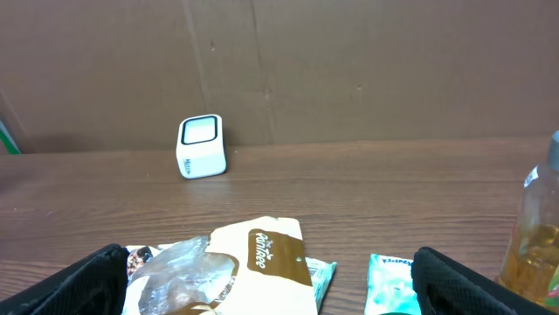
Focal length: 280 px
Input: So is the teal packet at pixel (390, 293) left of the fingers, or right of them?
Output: Right
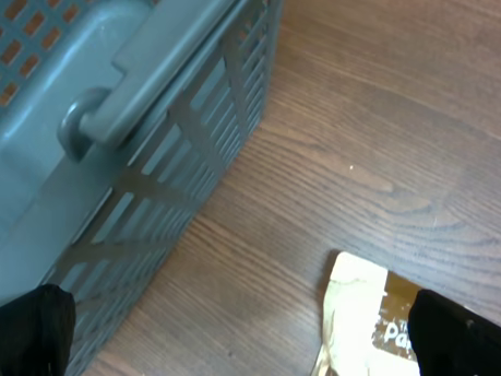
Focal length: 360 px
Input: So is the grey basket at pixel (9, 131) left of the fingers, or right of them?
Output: Left
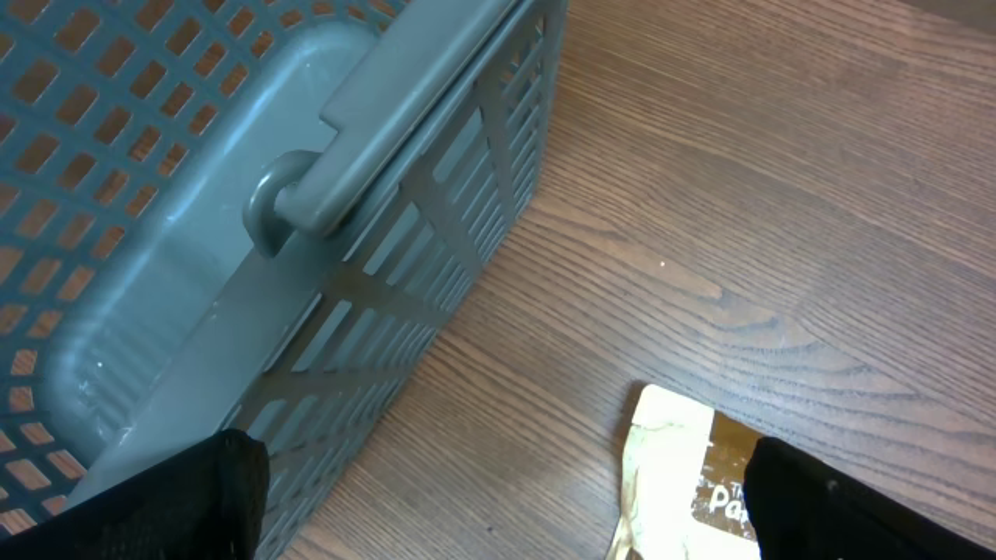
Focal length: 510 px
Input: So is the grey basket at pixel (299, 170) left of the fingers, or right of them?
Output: Left
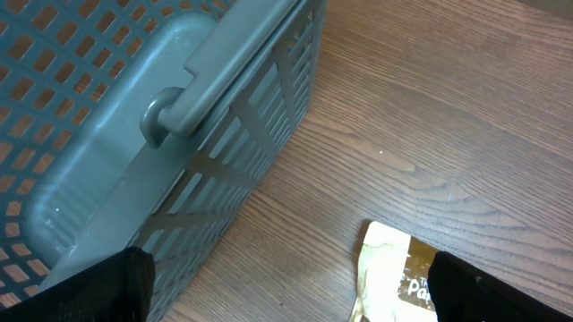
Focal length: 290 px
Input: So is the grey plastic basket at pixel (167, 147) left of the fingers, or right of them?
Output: Left
